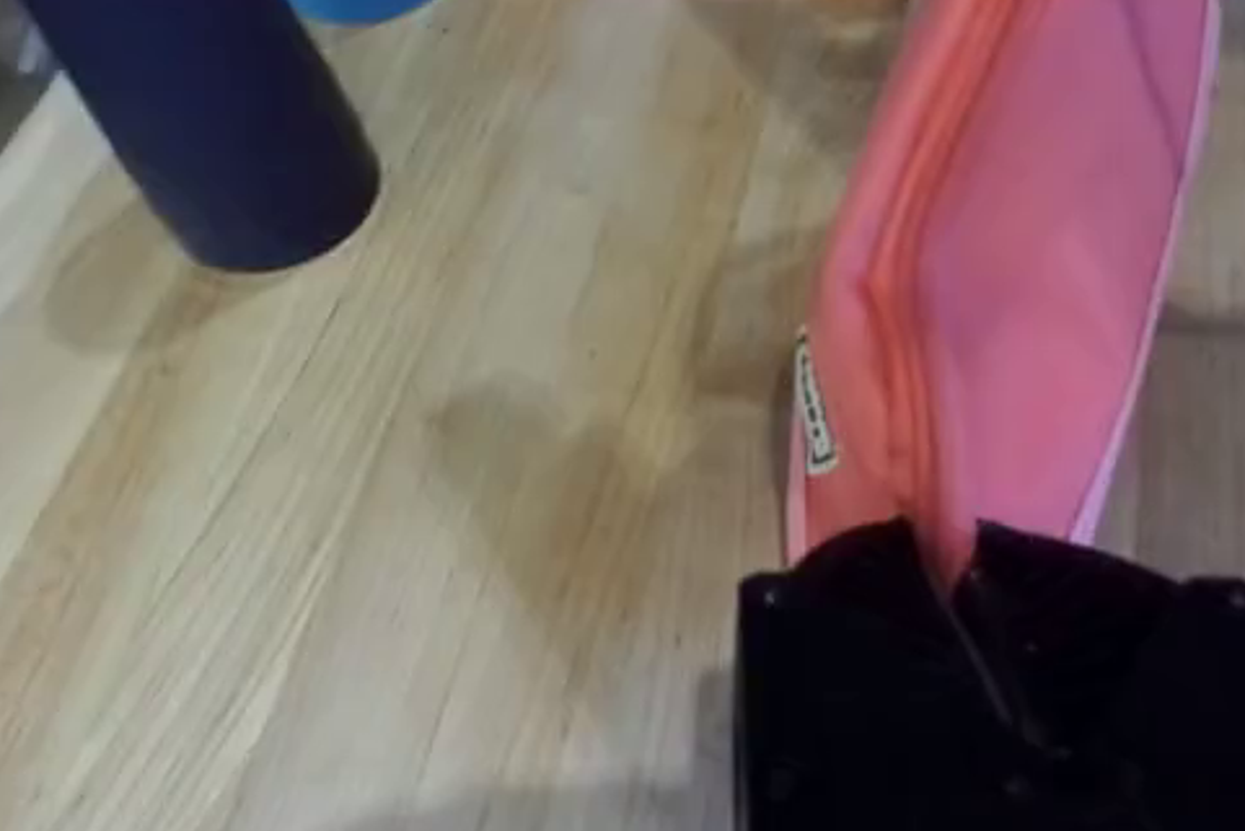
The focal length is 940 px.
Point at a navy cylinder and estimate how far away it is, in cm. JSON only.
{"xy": [200, 76], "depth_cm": 26.4}
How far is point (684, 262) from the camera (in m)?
0.322
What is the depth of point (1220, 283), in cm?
31.8
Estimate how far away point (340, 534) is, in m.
0.278
